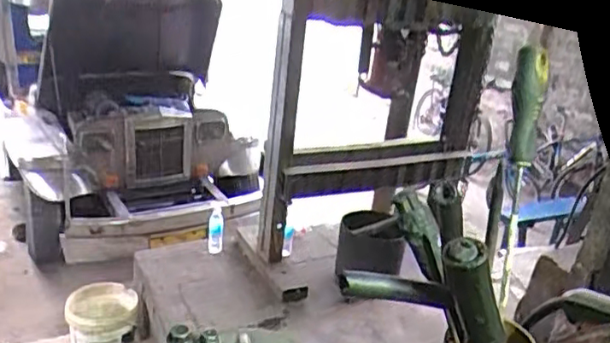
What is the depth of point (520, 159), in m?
0.56
